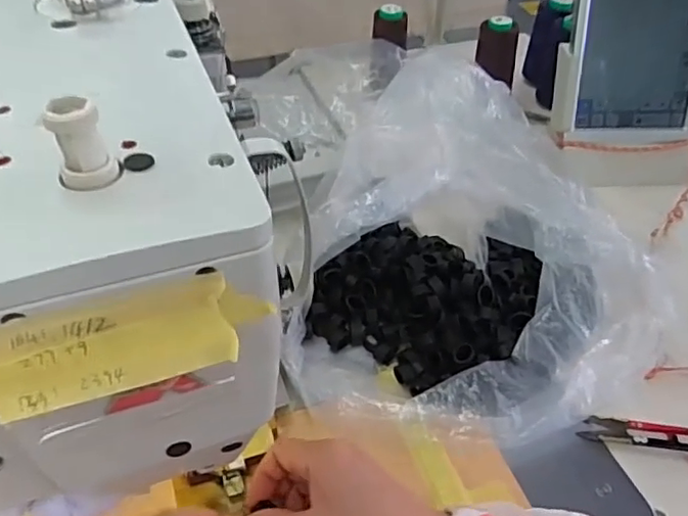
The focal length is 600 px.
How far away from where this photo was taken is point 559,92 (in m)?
0.634

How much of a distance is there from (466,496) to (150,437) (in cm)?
23.1

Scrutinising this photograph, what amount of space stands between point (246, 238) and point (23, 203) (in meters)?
0.078

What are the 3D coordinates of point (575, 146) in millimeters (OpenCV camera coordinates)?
(252, -121, 634)

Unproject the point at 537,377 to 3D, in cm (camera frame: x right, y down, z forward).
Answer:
(14.5, 8.9, 43.6)

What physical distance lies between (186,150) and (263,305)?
0.067 metres

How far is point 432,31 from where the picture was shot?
1042mm

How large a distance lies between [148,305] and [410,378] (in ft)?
0.916

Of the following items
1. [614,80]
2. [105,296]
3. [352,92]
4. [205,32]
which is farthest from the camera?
[352,92]

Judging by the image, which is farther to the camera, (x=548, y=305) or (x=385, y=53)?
(x=385, y=53)

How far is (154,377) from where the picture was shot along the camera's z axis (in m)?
0.224

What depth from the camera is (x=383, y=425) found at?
1.395 feet

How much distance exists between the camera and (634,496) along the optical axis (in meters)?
0.395

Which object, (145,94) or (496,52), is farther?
(496,52)

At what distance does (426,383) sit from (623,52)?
0.407m

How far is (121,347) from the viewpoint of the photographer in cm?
21.7

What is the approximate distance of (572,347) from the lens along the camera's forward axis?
1.453ft

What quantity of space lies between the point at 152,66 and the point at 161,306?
5.33 inches

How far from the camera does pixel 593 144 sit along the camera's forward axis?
2.060 feet

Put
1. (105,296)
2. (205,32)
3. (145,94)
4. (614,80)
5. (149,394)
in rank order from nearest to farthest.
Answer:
(105,296)
(149,394)
(145,94)
(205,32)
(614,80)

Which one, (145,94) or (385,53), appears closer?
(145,94)

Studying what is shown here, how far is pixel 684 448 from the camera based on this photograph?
41.7 centimetres

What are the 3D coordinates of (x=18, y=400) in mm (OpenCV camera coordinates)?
(-109, 48, 212)
